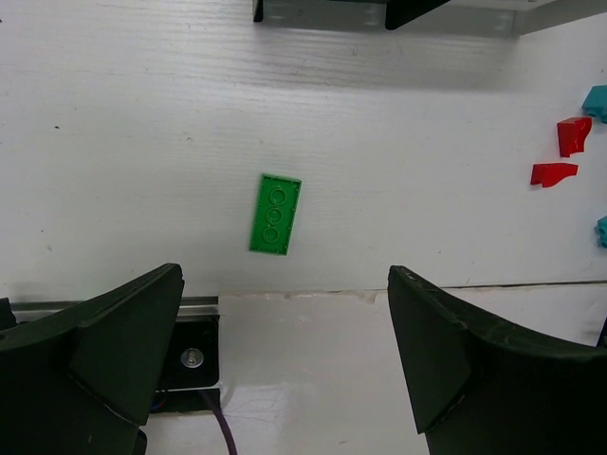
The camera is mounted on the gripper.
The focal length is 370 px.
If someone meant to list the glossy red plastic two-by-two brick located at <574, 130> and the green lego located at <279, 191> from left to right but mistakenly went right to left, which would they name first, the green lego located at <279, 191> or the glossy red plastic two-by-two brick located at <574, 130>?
The glossy red plastic two-by-two brick

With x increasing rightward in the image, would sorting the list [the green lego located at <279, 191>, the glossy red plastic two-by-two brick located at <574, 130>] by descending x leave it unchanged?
No

